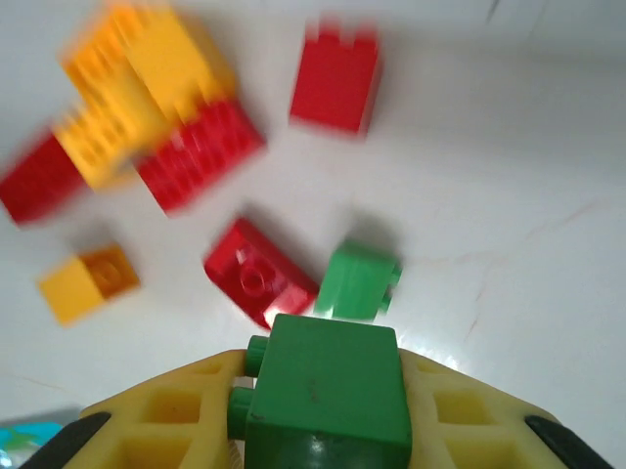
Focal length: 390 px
Q1. If you measured straight from the green brick at (323,396) to the surface at (194,260) with a ruler, what would you get in cm?
A1. ~17.6 cm

Q2. Do you think the green brick at (323,396) or the surface at (194,260) is closer to the camera?
A2. the green brick at (323,396)

Q3. I want to know how far the surface at (217,181) is from the surface at (323,252). (in cm)
A3. ~6.7 cm

Q4. How much distance separates the camera from the surface at (441,418) in cm?
A4. ~6.8 cm

Q5. Is the surface at (323,252) out past 10 cm from the camera?
A5. yes

Q6. What distance separates the surface at (14,266) from the camera in cm?
A6. ~26.8 cm

